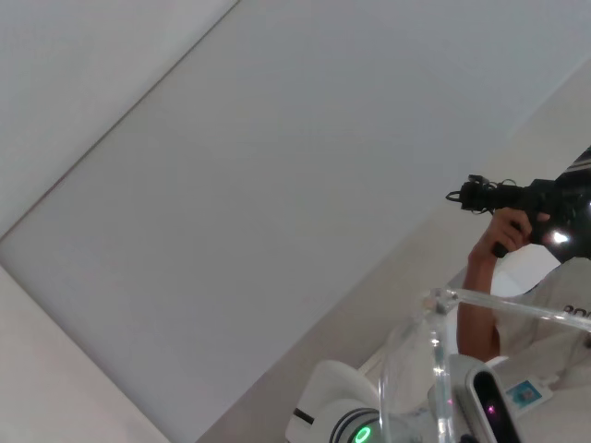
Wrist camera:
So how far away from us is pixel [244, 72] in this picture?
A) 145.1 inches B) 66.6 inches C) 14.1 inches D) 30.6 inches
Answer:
D
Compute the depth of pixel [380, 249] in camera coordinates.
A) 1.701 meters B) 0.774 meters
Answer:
B
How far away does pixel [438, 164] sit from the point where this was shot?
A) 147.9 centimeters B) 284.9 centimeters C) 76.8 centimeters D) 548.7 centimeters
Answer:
C
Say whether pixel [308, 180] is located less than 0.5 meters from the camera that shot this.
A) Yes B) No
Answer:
B
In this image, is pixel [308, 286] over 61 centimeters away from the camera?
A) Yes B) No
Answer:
A
